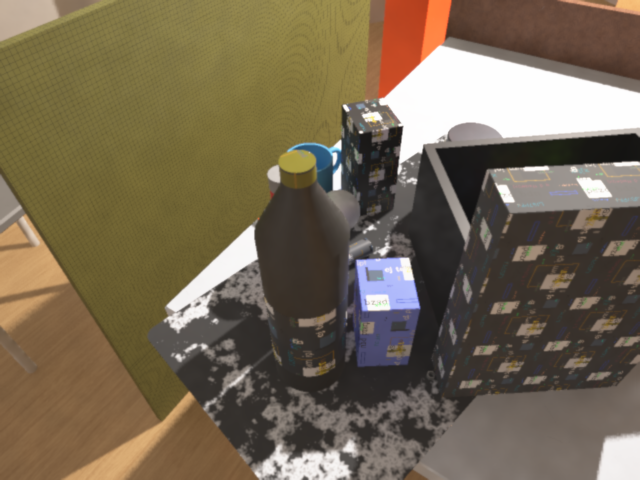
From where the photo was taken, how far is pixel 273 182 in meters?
0.486

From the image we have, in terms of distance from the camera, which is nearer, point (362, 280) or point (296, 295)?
point (296, 295)

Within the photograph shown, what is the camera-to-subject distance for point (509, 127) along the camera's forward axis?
953mm

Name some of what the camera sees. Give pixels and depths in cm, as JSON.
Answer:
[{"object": "box", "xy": [370, 154], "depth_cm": 69.3}]

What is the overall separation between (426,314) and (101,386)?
106.9cm

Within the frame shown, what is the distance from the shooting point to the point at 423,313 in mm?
646

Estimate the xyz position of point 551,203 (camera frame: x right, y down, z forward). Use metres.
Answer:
(0.172, -0.027, 0.352)

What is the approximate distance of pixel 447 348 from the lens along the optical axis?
0.524 m

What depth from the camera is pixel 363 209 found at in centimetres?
77.0

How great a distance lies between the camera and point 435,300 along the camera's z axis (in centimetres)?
63.4

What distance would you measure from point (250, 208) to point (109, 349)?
0.637 metres

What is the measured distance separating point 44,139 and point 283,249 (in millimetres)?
488

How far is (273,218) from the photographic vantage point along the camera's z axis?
399 millimetres

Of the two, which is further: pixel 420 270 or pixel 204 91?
pixel 204 91

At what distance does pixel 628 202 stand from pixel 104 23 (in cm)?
70.4

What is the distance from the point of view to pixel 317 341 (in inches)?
19.31

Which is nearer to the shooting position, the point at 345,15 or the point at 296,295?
the point at 296,295

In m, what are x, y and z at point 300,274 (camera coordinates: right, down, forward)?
(-0.017, 0.030, 0.409)
